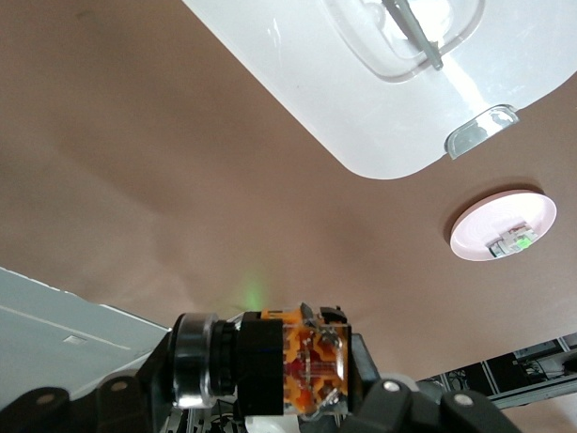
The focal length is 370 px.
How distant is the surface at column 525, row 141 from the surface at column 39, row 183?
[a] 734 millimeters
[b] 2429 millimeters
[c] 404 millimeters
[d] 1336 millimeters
a

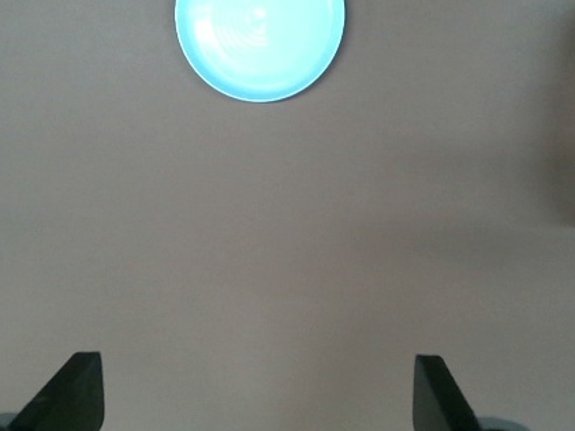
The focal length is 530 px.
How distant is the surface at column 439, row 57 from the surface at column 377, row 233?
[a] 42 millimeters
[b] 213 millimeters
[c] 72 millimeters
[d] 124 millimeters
b

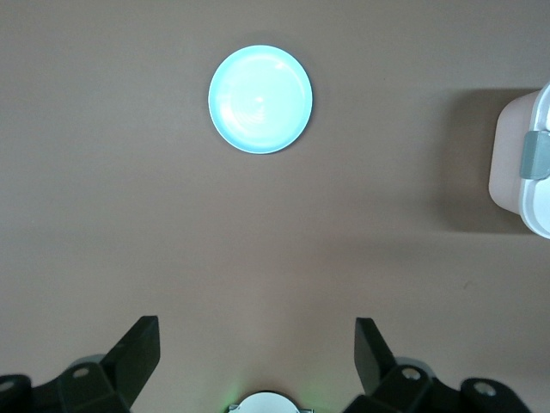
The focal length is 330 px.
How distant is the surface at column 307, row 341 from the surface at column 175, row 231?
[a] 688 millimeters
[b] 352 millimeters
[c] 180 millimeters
b

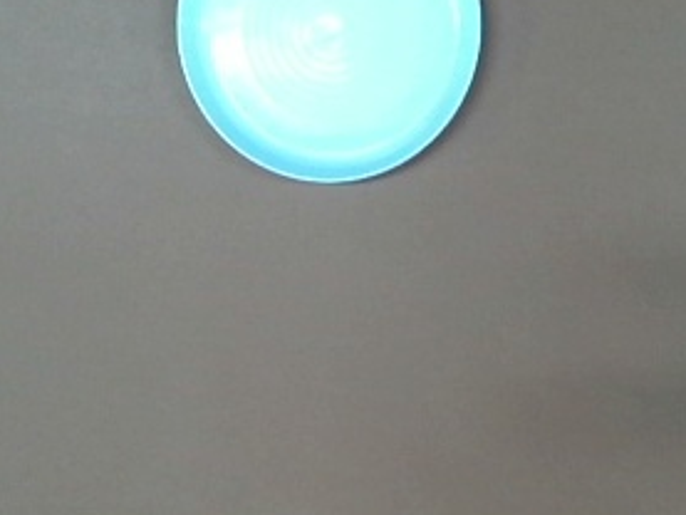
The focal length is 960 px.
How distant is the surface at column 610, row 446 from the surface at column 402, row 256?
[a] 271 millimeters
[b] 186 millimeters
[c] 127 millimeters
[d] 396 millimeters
b

